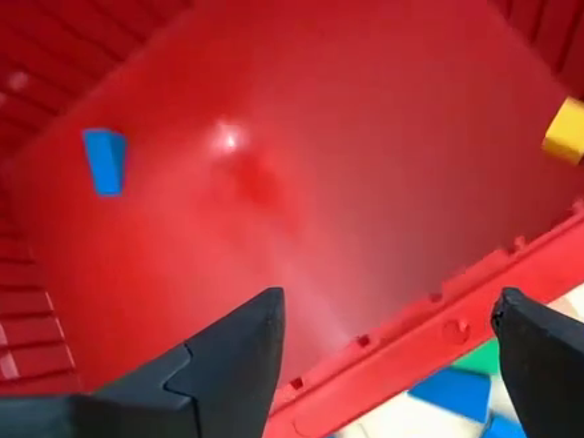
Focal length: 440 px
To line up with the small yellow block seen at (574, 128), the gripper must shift right.
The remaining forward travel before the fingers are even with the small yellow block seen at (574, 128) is 0.22 meters.
